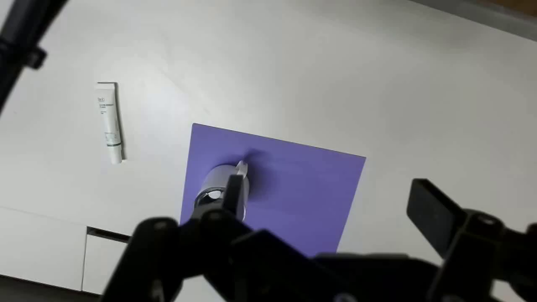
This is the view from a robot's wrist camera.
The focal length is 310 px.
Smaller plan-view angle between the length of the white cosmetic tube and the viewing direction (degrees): 0°
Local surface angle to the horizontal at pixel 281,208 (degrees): 0°
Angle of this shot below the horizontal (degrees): 70°
